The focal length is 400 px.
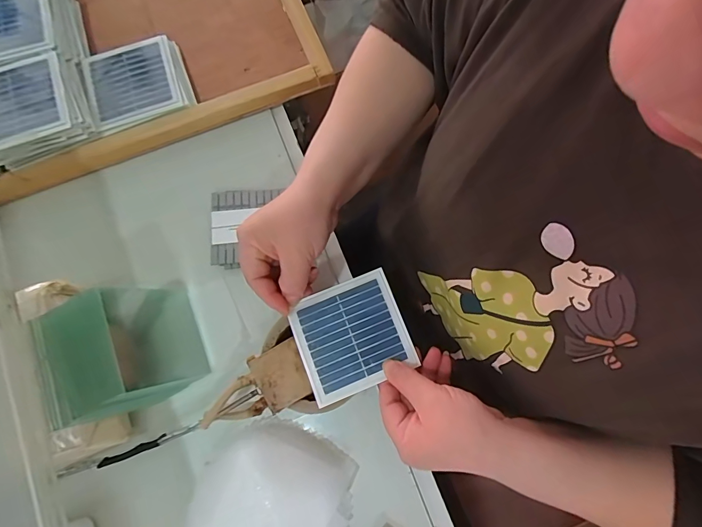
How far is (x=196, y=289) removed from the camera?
0.429 meters

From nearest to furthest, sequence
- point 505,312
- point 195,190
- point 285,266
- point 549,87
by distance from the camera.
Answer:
point 549,87
point 505,312
point 285,266
point 195,190

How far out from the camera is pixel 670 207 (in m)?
0.181

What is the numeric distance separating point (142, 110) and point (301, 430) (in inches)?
14.75

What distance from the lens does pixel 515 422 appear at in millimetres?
311

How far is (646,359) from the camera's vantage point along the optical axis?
208 millimetres

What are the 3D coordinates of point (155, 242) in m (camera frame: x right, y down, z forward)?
(-0.203, -0.022, 0.447)

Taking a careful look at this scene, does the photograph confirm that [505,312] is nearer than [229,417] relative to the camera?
Yes

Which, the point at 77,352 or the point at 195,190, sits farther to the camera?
the point at 195,190

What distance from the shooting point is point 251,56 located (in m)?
0.481

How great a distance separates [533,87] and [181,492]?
431 mm

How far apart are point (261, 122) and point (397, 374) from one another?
12.58 inches

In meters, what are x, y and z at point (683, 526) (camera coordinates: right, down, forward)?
(0.242, 0.192, 0.264)

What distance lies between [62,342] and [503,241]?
354mm

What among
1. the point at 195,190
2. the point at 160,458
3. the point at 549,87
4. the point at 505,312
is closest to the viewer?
the point at 549,87

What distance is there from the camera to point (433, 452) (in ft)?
0.959

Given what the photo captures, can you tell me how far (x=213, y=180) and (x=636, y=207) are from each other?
39.6 centimetres

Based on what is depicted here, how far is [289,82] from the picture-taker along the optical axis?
448mm

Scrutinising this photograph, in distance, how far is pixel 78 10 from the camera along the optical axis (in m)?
0.522

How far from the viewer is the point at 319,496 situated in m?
0.347

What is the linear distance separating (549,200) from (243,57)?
1.314ft

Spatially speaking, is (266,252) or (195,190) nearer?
(266,252)

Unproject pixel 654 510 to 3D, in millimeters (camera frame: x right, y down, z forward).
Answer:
(222, 181, 268)
